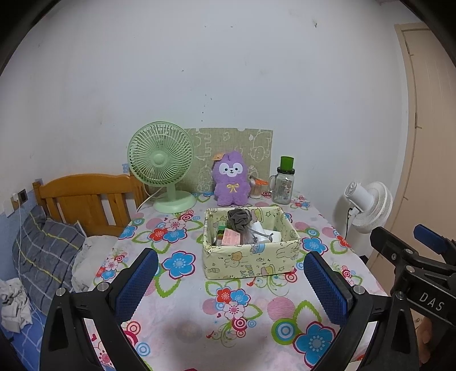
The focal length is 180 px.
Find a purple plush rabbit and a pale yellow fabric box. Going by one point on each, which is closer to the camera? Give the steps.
Purple plush rabbit: at (230, 171), depth: about 66.3 cm
Pale yellow fabric box: at (273, 258), depth: about 33.1 cm
Compare the depths: 33.1 < 66.3
Answer: pale yellow fabric box
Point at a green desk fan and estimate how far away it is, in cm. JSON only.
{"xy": [160, 148], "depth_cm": 47.6}
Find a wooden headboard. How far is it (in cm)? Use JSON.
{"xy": [79, 209], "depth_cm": 72.1}
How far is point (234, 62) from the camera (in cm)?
55.9
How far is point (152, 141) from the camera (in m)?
0.47
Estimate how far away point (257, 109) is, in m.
0.66
